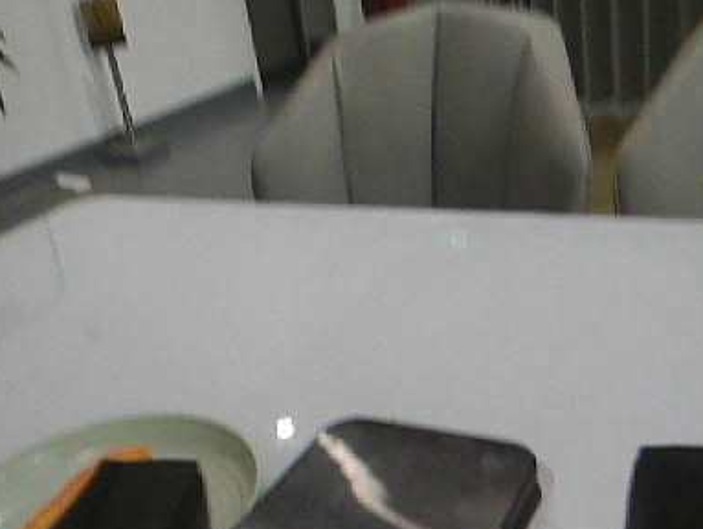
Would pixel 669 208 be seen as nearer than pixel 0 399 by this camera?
No

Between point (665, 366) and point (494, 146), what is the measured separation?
24.52 inches

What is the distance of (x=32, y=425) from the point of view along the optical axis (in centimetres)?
69.3

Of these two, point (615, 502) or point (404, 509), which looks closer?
point (404, 509)

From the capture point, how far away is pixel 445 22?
1261 millimetres

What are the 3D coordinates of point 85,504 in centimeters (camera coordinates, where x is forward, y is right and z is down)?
(9.8, -2.8, 2.5)

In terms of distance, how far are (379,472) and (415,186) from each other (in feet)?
2.74

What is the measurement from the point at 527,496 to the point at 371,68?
91.2 centimetres

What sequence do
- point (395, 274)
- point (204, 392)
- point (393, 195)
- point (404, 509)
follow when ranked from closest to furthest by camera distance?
point (404, 509) → point (204, 392) → point (395, 274) → point (393, 195)

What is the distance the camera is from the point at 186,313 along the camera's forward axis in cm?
84.4

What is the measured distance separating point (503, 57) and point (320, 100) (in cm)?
26.6

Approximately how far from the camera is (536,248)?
2.826ft

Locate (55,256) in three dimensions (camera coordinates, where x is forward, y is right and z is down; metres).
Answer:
(1.042, -0.333, -0.009)

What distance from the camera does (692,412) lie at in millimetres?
574

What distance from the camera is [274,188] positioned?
126.8 centimetres

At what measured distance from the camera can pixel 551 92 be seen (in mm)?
1126

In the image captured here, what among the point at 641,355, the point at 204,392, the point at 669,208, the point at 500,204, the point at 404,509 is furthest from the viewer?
the point at 500,204

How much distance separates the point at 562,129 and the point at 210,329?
0.53 metres

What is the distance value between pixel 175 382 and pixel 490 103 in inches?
26.06

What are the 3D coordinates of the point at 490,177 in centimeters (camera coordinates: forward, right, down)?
(121.8, 18.9, -11.8)

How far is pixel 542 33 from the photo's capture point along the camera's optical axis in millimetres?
1184

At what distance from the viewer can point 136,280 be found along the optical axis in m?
0.94
